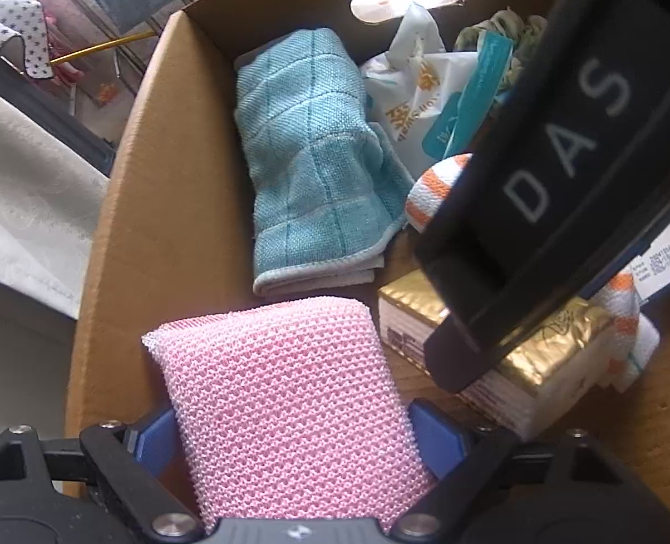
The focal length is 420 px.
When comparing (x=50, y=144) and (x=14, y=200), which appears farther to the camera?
(x=50, y=144)

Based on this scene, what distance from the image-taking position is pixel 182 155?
0.20 metres

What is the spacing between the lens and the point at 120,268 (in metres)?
0.15

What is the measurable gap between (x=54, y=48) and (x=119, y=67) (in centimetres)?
28.1

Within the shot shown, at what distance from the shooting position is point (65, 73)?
1.15m

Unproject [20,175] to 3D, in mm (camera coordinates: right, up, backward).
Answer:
(-437, 148, -452)

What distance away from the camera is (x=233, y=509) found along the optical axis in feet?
0.34

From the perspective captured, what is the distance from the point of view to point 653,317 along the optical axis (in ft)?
0.49

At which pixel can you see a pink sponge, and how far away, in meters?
(289, 406), 0.118 meters

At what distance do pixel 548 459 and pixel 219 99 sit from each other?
25.7 cm

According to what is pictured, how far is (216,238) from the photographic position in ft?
0.69

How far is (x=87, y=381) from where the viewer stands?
0.12m

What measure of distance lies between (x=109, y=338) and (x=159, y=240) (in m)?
0.05

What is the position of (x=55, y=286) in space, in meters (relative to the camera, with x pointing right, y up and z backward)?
(-0.326, -0.012, -0.408)

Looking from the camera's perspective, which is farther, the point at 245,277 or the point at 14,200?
the point at 14,200

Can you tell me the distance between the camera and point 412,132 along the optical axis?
201 millimetres

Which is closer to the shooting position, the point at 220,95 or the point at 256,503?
the point at 256,503

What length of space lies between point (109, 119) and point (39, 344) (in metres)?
1.04
